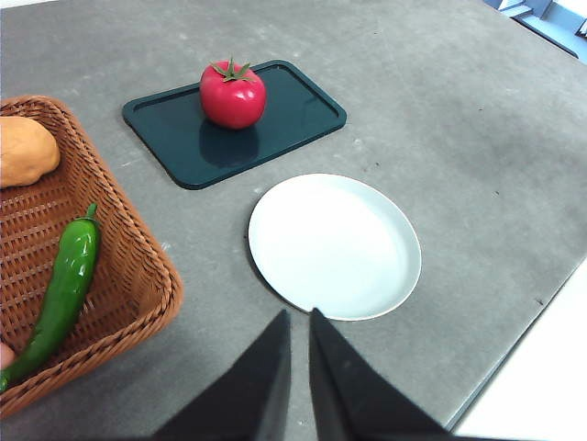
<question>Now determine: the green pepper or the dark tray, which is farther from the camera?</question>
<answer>dark tray</answer>
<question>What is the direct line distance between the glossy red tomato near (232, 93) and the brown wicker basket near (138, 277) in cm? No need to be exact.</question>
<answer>25</answer>
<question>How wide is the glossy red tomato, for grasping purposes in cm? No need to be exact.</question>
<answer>8</answer>
